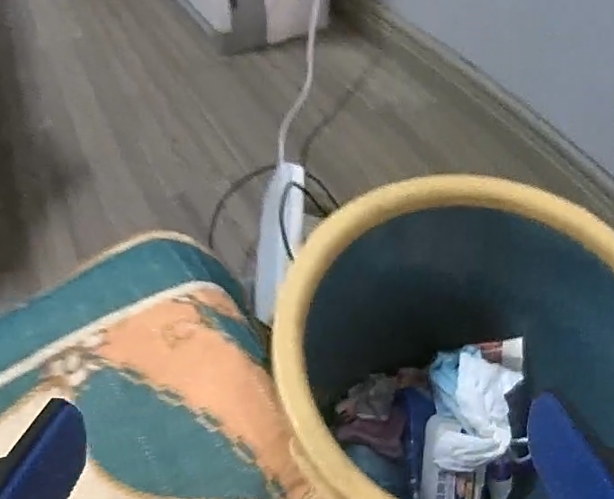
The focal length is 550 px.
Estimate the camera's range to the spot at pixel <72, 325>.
13.0 in
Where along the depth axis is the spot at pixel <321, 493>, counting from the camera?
10.5 in
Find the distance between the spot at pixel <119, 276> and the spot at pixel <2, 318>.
3.5 in
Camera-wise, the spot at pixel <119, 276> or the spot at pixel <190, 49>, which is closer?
the spot at pixel <119, 276>
